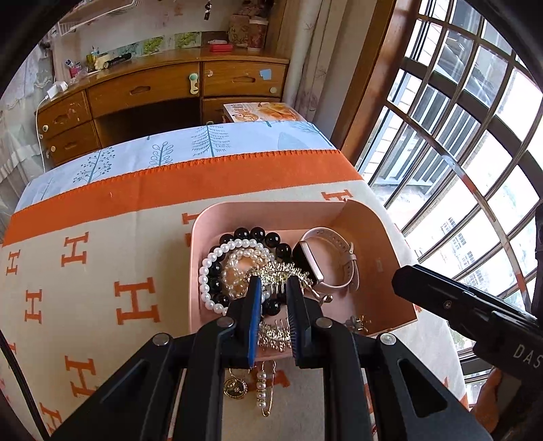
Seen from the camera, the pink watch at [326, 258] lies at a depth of 21.2 centimeters.
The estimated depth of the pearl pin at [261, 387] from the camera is 13.2 centimeters.
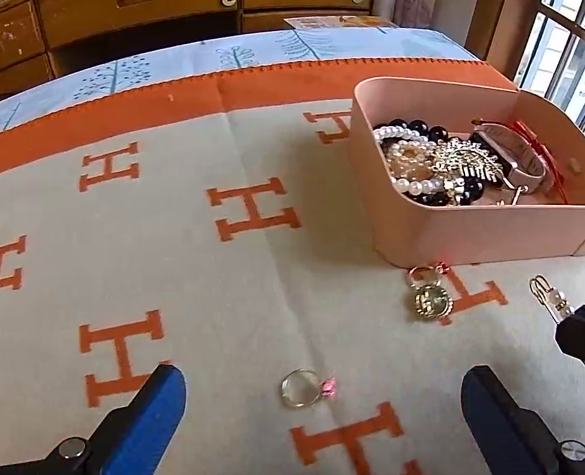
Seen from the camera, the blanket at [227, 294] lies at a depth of 18.6 centimeters.
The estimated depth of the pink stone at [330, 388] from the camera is 15.3 centimeters.
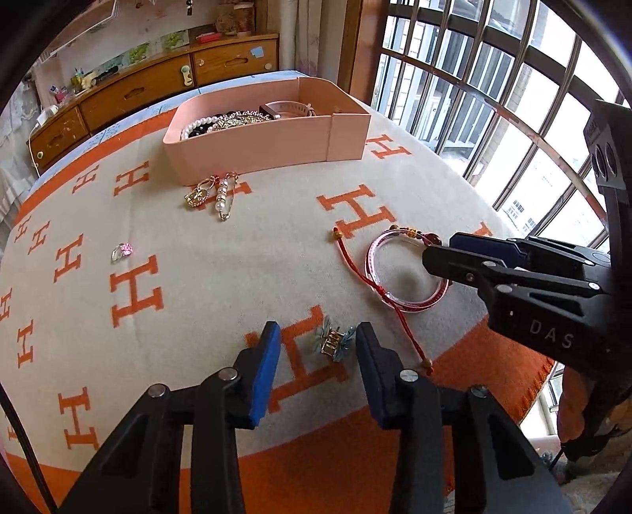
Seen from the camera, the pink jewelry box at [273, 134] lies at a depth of 17.2 centimeters.
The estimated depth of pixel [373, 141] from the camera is 24.0 centimeters.
